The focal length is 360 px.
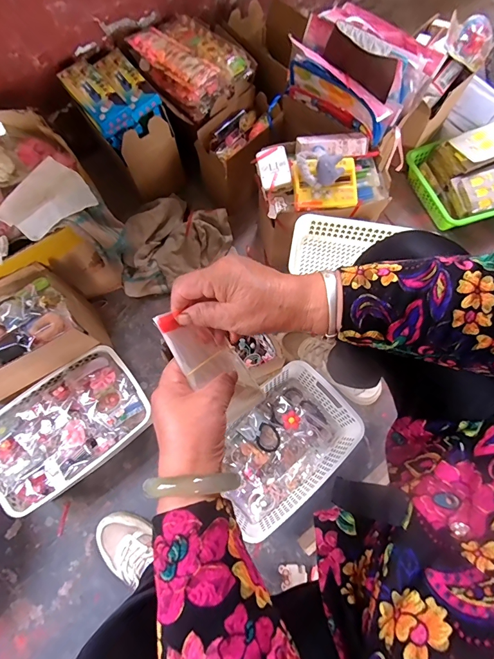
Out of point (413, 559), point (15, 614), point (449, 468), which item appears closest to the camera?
point (413, 559)

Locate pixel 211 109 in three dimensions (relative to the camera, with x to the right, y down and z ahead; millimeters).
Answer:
(-78, -491, 804)

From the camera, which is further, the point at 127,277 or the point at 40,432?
the point at 127,277

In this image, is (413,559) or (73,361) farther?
(73,361)

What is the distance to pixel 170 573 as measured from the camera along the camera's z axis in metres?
0.240

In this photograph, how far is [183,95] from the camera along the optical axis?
2.539 feet

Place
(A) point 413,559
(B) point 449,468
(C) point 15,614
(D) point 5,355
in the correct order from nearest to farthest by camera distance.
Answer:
(A) point 413,559, (B) point 449,468, (D) point 5,355, (C) point 15,614

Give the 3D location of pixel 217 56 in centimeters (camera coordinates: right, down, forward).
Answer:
(-6.6, -60.3, 79.8)

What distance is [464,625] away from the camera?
18.8cm

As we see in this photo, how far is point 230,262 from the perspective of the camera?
0.293 m

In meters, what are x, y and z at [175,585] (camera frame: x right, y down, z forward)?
(-0.046, 0.167, 0.235)

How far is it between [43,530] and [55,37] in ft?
3.309

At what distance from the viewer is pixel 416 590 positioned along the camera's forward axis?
22.0 cm

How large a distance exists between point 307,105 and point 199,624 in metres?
0.859

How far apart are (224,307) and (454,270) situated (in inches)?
7.34

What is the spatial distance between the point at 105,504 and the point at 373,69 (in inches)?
37.77

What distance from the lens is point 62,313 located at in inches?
24.44

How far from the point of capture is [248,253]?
0.919m

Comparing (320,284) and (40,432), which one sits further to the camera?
(40,432)

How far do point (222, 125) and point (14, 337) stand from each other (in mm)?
638

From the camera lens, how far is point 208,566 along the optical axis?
0.238 meters

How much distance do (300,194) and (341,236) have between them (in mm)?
109

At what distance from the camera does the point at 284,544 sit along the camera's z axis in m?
0.690
